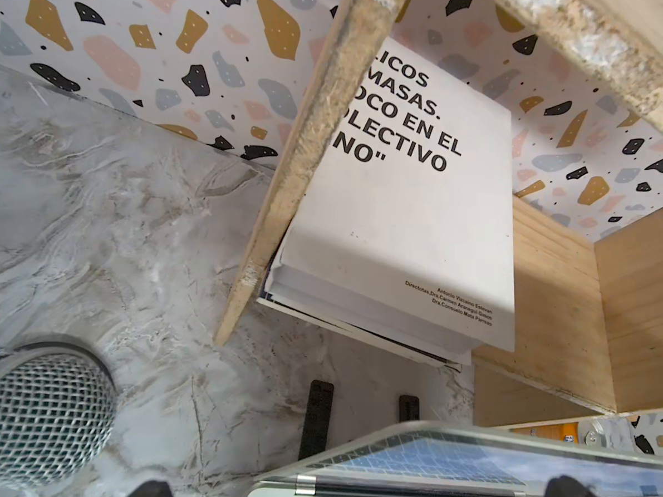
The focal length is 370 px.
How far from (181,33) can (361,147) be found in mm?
314

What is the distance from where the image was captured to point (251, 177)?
1.821 ft

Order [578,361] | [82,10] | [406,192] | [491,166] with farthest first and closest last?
[82,10] → [578,361] → [491,166] → [406,192]

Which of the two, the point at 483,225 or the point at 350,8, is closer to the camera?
the point at 350,8

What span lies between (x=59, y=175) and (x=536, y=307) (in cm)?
53.7

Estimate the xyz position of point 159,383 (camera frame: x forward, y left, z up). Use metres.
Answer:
(0.405, 0.180, -0.136)

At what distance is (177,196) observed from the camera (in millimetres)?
503

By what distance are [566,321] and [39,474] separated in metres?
0.41

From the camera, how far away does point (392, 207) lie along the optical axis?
23.5 centimetres

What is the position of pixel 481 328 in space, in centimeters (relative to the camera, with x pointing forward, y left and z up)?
(21.9, -9.3, -4.6)

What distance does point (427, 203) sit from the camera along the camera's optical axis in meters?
0.25

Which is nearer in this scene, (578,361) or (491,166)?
(491,166)

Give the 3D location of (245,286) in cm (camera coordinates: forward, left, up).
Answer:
(29.3, 6.4, -2.9)

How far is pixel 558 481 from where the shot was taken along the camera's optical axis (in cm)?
8.2

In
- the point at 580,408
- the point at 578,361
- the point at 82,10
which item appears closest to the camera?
the point at 578,361

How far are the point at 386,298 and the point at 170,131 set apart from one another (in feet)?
1.48

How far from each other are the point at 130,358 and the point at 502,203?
1.279ft

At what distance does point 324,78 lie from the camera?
14.5 cm

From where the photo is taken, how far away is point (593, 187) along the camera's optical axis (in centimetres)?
54.7

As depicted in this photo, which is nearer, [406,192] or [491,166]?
[406,192]

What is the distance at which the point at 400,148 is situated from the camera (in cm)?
26.0

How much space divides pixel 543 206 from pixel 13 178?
705 mm

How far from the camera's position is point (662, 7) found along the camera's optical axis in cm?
12.9
